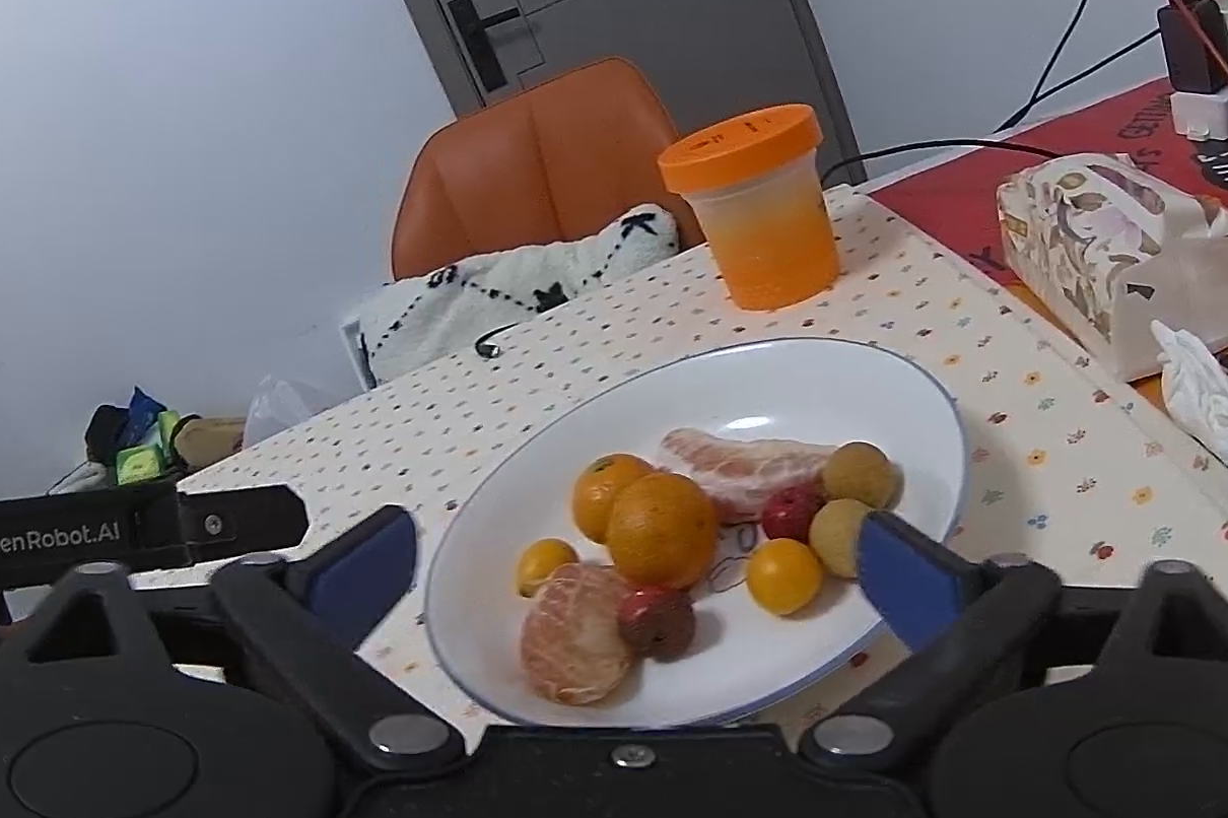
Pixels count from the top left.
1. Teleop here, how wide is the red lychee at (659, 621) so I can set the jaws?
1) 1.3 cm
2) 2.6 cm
2) 2.6 cm
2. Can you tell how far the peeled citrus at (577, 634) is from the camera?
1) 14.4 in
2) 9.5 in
2) 9.5 in
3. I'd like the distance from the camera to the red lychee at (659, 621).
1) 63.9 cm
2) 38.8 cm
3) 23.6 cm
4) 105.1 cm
3) 23.6 cm
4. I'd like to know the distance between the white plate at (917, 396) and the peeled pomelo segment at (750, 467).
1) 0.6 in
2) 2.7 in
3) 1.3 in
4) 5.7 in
2) 2.7 in
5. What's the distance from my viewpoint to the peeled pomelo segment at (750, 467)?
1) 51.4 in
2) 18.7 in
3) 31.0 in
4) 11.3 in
4) 11.3 in
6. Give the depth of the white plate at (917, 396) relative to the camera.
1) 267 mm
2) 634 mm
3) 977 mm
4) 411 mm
1) 267 mm
